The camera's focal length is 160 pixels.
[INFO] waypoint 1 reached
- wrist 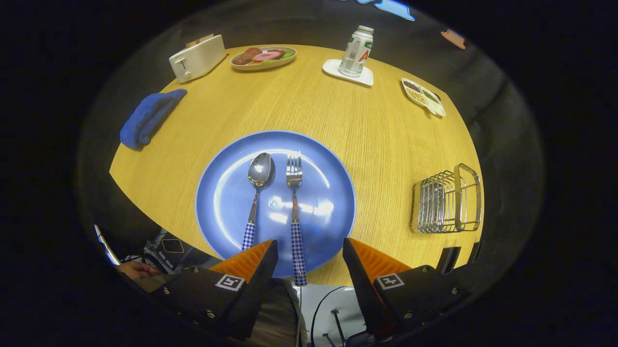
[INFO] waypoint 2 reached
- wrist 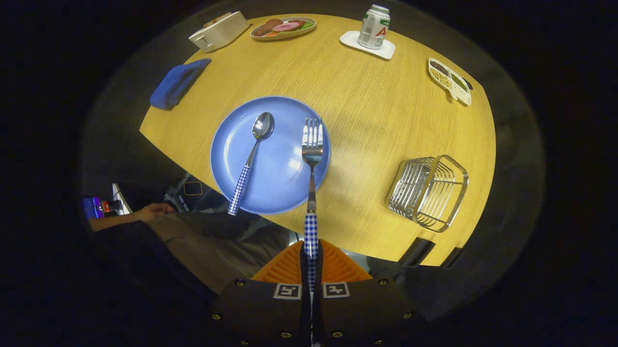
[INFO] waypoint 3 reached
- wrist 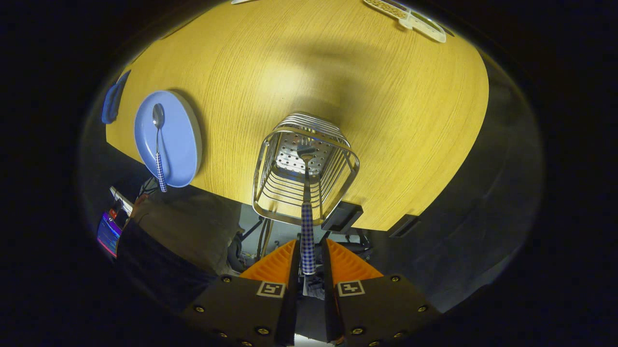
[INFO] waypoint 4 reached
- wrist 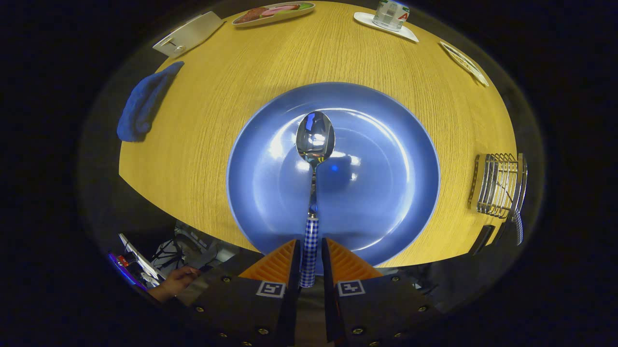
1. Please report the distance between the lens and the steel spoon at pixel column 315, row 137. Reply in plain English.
The camera is separated from the steel spoon at pixel column 315, row 137 by 137 mm.
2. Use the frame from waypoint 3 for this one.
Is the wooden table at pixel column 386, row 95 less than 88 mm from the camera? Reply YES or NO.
NO
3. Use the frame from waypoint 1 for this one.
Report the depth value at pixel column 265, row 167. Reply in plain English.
Pixel column 265, row 167 lies at roughly 200 mm from the camera.
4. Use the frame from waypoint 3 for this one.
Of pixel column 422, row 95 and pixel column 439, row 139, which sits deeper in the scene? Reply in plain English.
Seen from the camera, of pixel column 422, row 95 and pixel column 439, row 139 the further one is pixel column 439, row 139.
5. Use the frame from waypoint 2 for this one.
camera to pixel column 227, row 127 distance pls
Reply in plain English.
Measured from the camera, pixel column 227, row 127 is 242 mm away.
